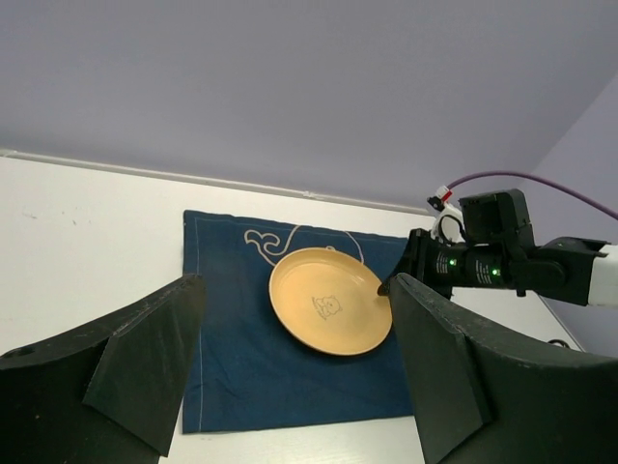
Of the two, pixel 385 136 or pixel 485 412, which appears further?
pixel 385 136

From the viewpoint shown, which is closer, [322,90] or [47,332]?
[47,332]

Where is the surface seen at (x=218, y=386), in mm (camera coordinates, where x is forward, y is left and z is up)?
(448, 111, -177)

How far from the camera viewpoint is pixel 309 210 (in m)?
0.78

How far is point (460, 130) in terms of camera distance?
812 millimetres

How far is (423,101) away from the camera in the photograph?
744 mm

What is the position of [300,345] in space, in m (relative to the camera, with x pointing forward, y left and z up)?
(0.529, 0.015, -0.151)

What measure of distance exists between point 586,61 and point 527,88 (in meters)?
0.12

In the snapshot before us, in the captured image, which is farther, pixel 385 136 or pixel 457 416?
pixel 385 136

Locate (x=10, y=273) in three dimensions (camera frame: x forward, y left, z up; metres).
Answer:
(0.463, 0.374, -0.044)

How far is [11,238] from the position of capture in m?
0.50

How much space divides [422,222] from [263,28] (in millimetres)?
549

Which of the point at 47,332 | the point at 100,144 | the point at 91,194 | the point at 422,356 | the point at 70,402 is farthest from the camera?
the point at 100,144

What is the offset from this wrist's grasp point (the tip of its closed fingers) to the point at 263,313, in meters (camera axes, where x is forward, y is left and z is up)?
(0.397, 0.064, -0.094)

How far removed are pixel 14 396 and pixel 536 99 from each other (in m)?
0.96

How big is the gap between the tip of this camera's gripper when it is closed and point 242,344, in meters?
0.38

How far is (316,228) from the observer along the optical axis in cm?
73.6

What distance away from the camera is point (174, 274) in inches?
21.53

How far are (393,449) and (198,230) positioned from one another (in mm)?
430

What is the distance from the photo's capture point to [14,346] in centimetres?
40.6

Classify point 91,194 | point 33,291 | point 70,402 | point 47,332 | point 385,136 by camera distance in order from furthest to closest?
point 385,136 → point 91,194 → point 33,291 → point 47,332 → point 70,402

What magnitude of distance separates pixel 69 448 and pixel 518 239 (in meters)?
0.46

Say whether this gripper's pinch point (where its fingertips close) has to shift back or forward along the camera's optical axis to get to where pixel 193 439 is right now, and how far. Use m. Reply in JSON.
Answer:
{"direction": "forward", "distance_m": 0.252}

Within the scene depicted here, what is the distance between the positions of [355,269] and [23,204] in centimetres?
52.0

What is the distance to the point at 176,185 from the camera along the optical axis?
69.4 cm

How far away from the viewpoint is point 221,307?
529mm

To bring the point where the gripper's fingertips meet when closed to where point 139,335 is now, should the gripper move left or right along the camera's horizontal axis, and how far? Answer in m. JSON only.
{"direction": "left", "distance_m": 0.037}
